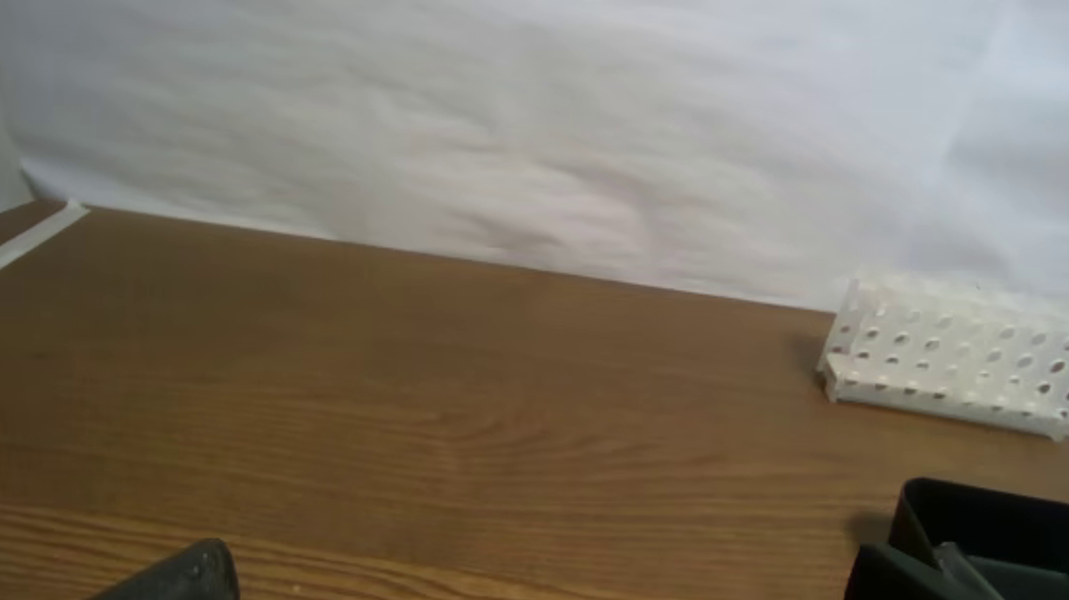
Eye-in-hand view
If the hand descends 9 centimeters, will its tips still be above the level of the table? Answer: yes
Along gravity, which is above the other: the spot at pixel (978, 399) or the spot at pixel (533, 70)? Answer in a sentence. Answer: It's the spot at pixel (533, 70).
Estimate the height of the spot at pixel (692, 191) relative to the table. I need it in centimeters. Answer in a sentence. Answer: It's 10.1 centimeters up.
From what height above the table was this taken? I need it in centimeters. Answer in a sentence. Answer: The camera is at 25.2 centimeters.
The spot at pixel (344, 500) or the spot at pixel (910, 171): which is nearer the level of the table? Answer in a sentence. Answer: The spot at pixel (344, 500) is lower.
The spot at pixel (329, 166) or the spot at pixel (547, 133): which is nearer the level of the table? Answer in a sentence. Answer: The spot at pixel (329, 166) is lower.
